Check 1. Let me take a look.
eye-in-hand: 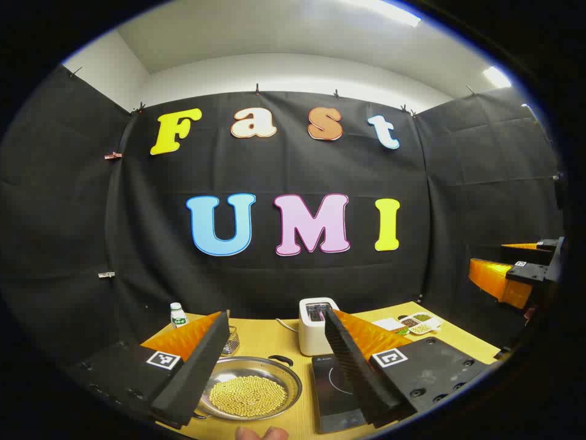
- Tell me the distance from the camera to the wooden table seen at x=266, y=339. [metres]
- About 0.607 m.
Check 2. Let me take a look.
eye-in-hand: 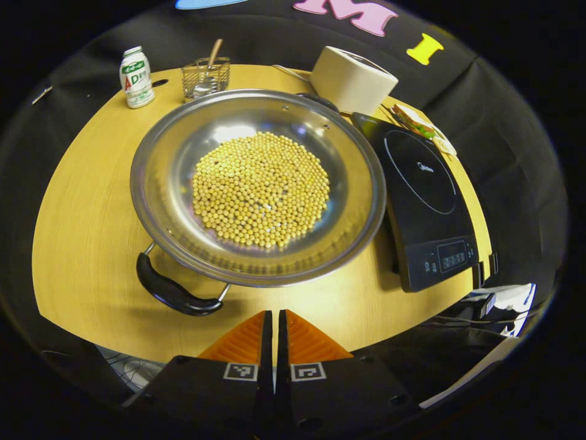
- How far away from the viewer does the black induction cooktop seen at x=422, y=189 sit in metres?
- About 0.267 m.
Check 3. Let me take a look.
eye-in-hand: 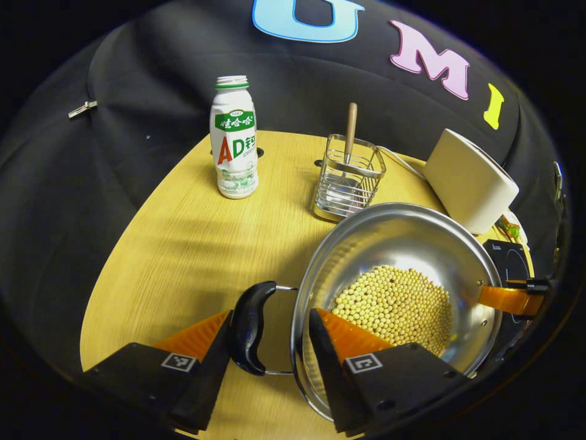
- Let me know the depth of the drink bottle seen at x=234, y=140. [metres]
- About 0.200 m.
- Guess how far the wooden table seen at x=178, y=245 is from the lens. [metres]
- About 0.203 m.
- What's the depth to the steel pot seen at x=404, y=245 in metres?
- About 0.223 m.
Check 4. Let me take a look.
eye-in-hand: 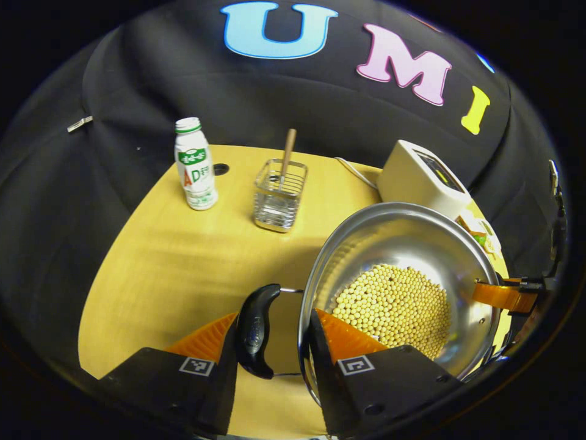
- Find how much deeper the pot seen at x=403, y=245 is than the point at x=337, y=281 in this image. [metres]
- About 0.035 m.
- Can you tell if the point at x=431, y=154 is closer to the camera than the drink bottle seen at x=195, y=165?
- No.
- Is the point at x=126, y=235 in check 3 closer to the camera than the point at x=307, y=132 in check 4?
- Yes.
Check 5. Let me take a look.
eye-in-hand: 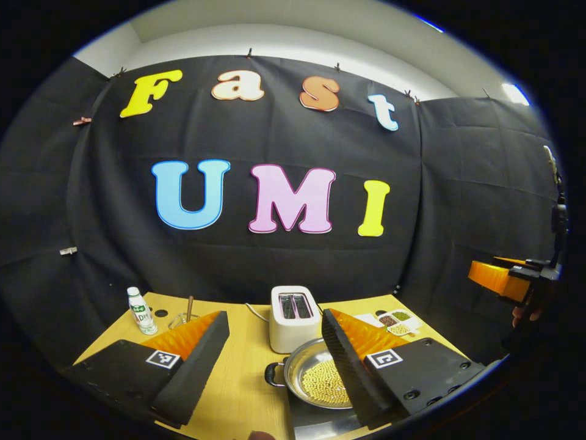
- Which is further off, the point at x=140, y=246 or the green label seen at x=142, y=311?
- The point at x=140, y=246.
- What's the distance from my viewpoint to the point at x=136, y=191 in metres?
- About 0.645 m.
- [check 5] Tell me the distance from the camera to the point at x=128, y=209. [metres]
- About 0.641 m.
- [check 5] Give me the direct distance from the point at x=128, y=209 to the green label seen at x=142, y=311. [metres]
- About 0.533 m.
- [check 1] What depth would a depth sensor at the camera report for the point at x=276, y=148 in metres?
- About 0.932 m.
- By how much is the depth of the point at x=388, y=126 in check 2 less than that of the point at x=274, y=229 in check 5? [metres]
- 0.495 m.
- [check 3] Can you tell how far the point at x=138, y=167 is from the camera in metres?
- About 0.463 m.
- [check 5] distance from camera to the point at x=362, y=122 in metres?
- About 0.851 m.
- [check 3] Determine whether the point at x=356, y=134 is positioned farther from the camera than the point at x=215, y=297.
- Yes.
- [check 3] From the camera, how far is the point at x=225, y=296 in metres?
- About 0.173 m.
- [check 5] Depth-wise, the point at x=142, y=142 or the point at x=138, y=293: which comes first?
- The point at x=138, y=293.
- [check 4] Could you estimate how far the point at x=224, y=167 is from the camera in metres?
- About 0.467 m.
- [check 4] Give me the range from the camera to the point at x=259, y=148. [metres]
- About 0.572 m.
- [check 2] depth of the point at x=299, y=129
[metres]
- About 0.254 m.
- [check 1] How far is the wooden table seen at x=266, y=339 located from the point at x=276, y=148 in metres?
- About 0.983 m.
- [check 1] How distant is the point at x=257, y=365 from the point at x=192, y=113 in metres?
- About 1.356 m.
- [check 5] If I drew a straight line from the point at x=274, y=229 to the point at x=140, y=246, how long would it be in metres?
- About 0.630 m.
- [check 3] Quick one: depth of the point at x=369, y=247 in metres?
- About 0.212 m.
